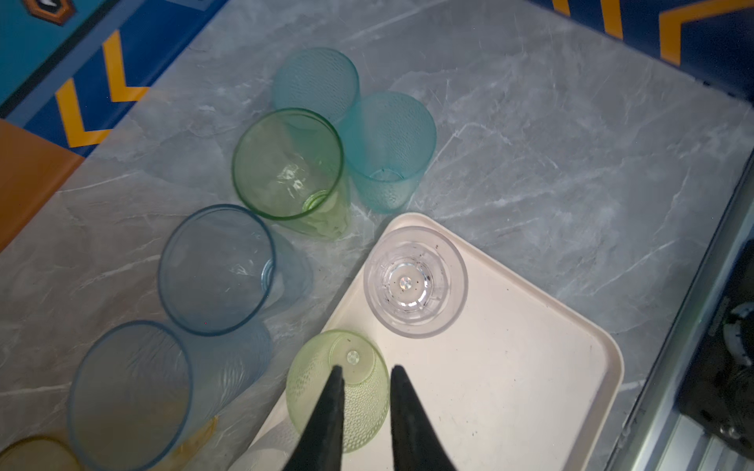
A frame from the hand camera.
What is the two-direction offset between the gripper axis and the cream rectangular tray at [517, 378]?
right: 16 centimeters and down: 16 centimeters
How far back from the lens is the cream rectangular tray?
27 centimeters
